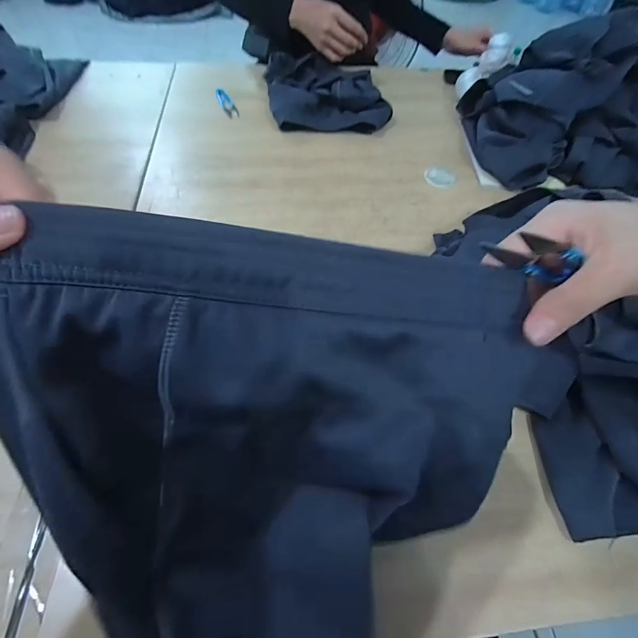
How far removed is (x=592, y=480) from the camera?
41.7 centimetres

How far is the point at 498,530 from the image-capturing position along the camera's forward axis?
0.411 meters

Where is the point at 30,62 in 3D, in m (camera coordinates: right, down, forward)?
(-0.670, -0.595, 0.795)

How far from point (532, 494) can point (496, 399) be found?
32.1 cm

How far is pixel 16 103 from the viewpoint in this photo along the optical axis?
70.2cm

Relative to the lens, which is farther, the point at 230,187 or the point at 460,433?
the point at 230,187

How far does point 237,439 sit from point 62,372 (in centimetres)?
8.7

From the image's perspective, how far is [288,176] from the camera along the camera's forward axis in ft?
2.298

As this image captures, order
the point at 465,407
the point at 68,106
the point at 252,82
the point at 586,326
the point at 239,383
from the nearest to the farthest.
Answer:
1. the point at 239,383
2. the point at 465,407
3. the point at 586,326
4. the point at 68,106
5. the point at 252,82

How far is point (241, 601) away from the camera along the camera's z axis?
0.237 metres

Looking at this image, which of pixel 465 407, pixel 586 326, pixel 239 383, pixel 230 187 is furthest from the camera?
pixel 230 187

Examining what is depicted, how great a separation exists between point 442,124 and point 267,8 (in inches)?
19.88

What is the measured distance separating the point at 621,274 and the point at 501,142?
2.274 ft

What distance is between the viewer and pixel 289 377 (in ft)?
0.550

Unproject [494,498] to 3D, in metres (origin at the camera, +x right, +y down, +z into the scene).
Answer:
(0.202, 0.205, 0.426)

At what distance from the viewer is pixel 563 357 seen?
18.04 inches

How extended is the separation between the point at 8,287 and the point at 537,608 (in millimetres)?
526

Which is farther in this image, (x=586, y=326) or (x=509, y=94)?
(x=509, y=94)

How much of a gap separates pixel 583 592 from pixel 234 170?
80.9cm

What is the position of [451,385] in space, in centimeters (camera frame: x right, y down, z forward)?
(6.8, 3.3, 18.7)

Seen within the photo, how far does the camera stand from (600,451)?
0.428 meters

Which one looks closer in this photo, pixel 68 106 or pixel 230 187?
pixel 230 187

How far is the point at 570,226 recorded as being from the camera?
0.610 feet
